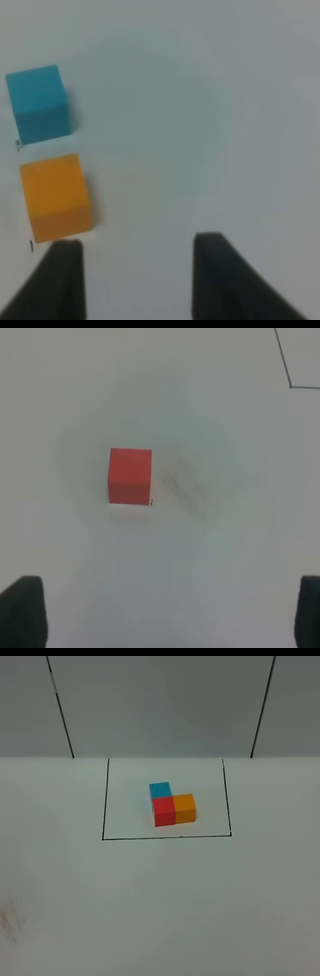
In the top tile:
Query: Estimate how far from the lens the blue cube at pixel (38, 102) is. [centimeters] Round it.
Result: I'd estimate 42 centimeters.
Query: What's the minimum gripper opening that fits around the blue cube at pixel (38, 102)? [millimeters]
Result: Maybe 41 millimeters.
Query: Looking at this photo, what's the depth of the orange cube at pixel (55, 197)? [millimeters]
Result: That's 368 millimeters.
